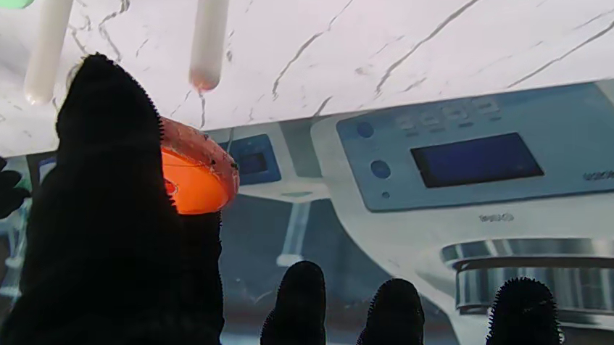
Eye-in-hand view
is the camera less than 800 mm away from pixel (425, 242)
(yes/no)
yes
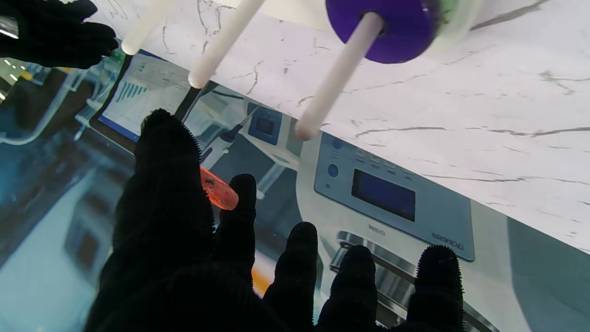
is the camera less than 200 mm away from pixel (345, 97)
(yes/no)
no
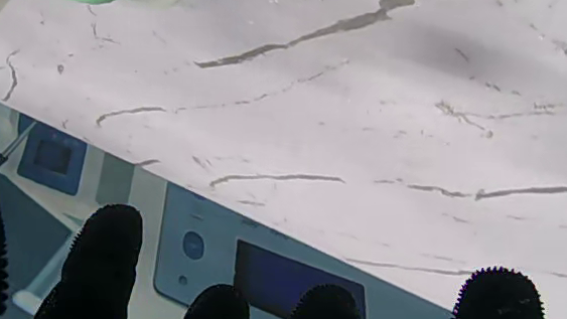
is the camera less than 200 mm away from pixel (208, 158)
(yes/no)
no
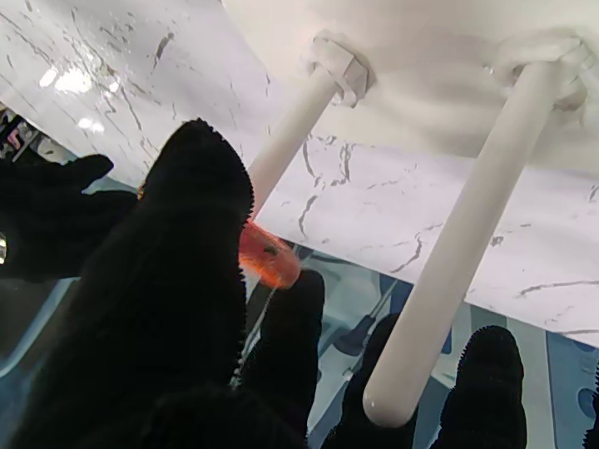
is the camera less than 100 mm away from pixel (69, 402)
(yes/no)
yes
